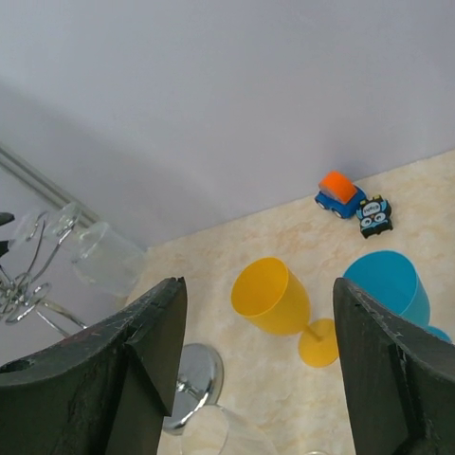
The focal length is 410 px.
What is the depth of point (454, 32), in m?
0.545
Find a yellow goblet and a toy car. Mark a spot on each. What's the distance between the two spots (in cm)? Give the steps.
Yellow goblet: at (285, 310), depth: about 47.8 cm
Toy car: at (341, 196), depth: about 68.4 cm
Gap across the image: about 18.1 cm
Depth gap = 68.4 - 47.8 = 20.6 cm
Distance = sqrt(gap across the image^2 + depth gap^2) = sqrt(18.1^2 + 20.6^2) = 27.4 cm
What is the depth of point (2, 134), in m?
0.814
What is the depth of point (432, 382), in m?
0.062
